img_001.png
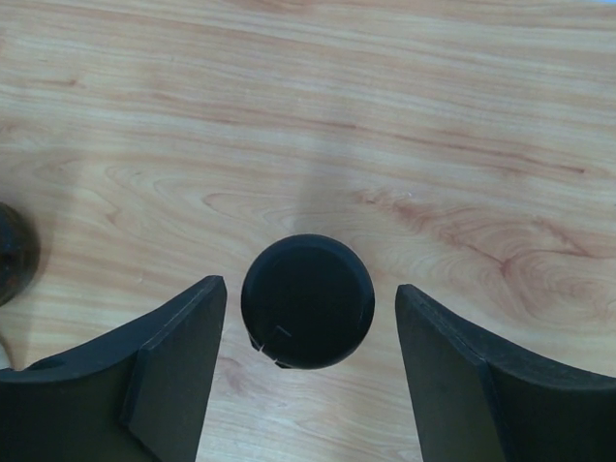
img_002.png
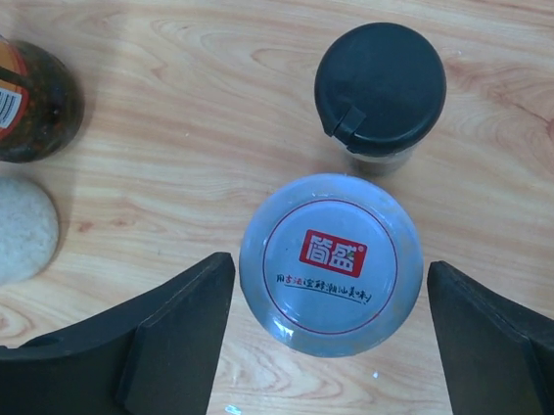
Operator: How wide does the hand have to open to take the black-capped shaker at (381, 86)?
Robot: 4.2 centimetres
